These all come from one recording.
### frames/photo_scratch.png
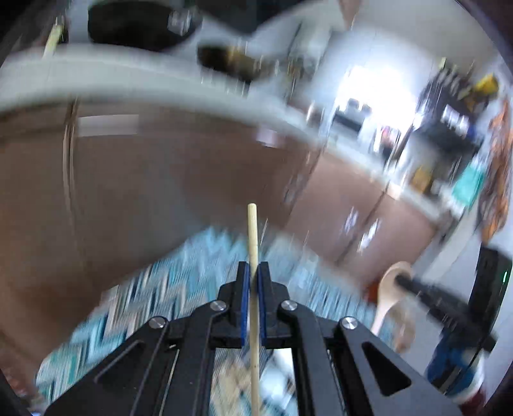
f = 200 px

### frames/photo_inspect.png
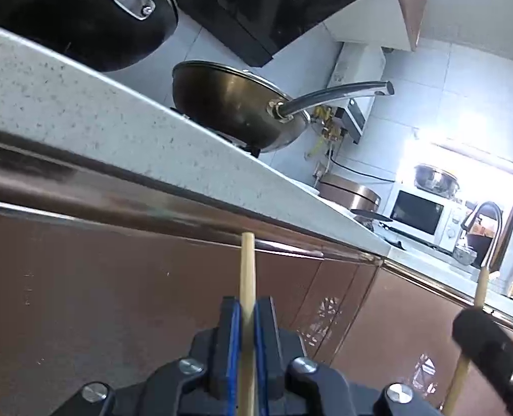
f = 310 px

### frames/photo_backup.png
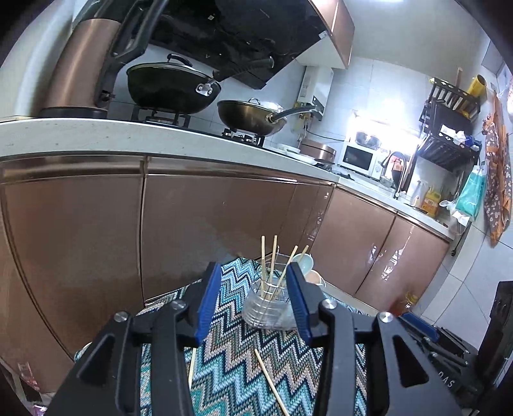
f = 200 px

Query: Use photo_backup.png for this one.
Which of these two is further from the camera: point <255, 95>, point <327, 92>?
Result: point <327, 92>
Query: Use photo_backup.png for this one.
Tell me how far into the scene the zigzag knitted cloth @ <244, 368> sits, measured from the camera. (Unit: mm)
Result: 271
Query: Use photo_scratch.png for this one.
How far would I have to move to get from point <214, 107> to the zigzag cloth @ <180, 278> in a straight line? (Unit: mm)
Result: 313
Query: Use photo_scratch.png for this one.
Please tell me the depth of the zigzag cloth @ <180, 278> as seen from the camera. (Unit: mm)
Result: 349
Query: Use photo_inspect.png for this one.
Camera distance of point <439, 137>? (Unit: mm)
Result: 1449
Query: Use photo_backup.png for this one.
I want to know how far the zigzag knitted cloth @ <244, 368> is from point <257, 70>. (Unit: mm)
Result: 1245
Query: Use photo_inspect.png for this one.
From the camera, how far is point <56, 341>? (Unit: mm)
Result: 167
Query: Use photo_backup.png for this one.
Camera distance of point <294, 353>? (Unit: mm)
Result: 323
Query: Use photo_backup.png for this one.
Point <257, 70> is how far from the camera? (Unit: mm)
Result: 888
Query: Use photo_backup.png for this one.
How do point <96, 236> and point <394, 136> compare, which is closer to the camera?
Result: point <96, 236>
